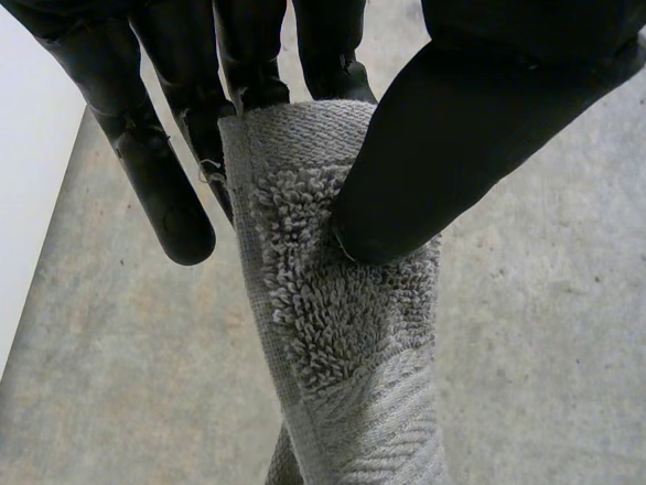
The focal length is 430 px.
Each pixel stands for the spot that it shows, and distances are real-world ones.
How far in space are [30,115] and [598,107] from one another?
0.971 meters

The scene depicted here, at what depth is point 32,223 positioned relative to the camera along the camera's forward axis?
62.0 centimetres

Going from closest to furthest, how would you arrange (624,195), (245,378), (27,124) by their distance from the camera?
(27,124) < (245,378) < (624,195)

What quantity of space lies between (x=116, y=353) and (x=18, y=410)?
159mm

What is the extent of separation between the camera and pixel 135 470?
629 millimetres

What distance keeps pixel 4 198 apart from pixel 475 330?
72.8 cm

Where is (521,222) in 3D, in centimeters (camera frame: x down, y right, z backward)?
(-3.6, 35.8, -78.5)

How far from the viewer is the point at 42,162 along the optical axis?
0.617 metres

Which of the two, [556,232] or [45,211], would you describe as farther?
[556,232]

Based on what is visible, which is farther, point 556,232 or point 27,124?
point 556,232

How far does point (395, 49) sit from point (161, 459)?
797mm

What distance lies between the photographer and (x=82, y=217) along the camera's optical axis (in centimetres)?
68.8

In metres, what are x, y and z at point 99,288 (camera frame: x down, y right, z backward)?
(0.073, -0.353, -0.672)

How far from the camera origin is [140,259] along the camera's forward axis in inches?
27.09

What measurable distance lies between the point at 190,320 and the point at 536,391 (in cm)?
58.7

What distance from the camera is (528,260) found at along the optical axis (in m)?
0.773

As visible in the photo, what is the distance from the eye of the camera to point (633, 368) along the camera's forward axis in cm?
76.0

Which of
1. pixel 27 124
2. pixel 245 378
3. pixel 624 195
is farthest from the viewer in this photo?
pixel 624 195

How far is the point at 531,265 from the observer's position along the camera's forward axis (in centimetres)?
77.2

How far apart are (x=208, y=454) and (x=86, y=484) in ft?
0.590

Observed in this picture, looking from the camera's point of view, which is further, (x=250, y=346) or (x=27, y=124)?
(x=250, y=346)

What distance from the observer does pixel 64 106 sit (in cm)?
64.6

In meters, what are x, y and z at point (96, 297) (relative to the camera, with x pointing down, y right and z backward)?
(0.086, -0.357, -0.669)
